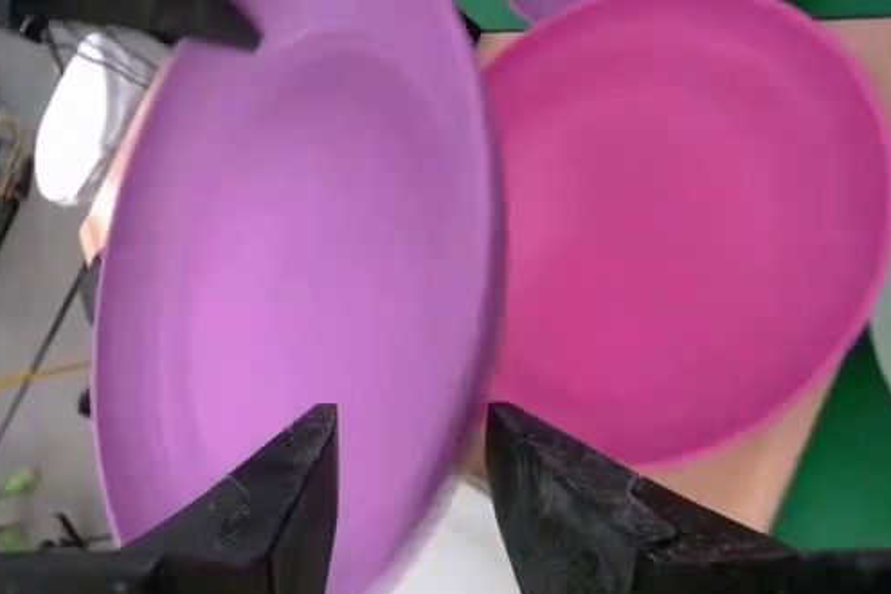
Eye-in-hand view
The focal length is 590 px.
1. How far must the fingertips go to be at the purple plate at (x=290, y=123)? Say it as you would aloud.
twelve centimetres
